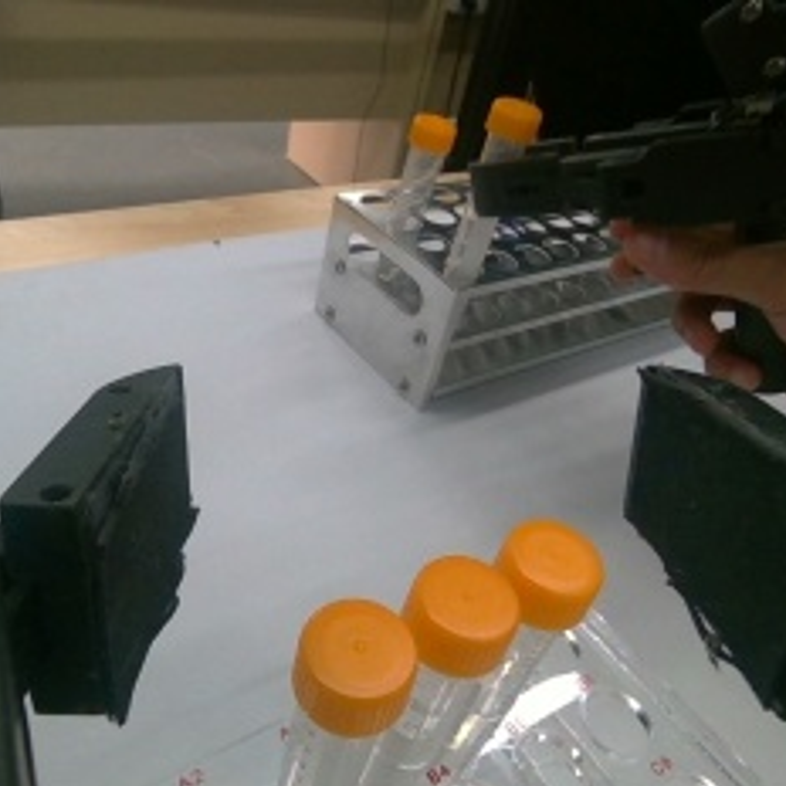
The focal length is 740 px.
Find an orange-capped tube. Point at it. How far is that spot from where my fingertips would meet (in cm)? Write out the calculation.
Where the fingertips would meet: pixel (397, 455), depth: about 11.4 cm
Orange-capped tube: pixel (354, 669), depth: about 12.2 cm
Forward = object depth - fingertip depth = 12.2 - 11.4 = 0.8 cm
Right of the fingertips: about -0.6 cm
Down from the fingertips: about 3.6 cm
Distance = sqrt(forward^2 + right^2 + down^2) = sqrt(0.8^2 + (-0.6)^2 + 3.6^2) = 3.7 cm
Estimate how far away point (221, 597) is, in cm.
27.2
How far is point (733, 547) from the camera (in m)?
0.087
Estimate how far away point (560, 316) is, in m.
0.400
